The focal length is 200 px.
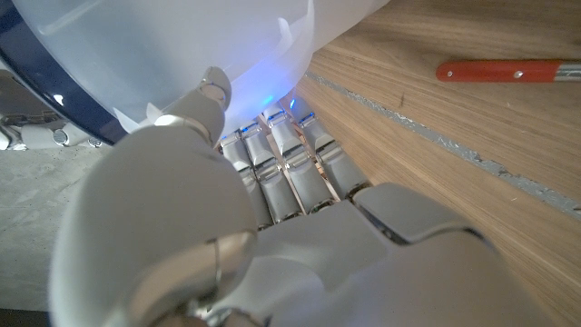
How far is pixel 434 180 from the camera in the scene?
0.336 m

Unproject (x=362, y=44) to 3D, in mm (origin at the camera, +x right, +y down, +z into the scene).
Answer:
(114, -169, 303)

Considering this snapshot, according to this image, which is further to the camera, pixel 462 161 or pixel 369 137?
pixel 369 137

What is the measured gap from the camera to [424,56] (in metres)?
0.234

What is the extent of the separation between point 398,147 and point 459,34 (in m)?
0.196

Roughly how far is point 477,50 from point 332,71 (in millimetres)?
248

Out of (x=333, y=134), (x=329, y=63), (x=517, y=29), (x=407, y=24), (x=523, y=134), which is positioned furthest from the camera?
(x=333, y=134)

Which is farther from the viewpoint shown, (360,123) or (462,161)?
(360,123)

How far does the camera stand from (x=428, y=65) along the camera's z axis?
0.236 metres

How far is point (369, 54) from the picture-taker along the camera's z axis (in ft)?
0.990

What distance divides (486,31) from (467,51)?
0.066 feet

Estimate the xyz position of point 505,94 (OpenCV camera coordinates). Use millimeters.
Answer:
(206, -63, 191)

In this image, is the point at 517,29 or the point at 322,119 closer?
the point at 517,29

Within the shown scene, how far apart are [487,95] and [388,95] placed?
0.127 metres

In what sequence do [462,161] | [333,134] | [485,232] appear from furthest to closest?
[333,134] → [485,232] → [462,161]

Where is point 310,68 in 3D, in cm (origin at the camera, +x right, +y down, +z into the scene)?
(5.7, -21.7, 48.1)

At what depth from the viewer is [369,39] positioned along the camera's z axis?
28.7 cm

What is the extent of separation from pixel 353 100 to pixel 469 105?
20.2 cm

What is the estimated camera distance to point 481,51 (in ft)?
0.613

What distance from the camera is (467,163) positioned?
266 mm

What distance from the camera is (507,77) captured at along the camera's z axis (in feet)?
0.565

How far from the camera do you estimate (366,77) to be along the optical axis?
1.100 ft
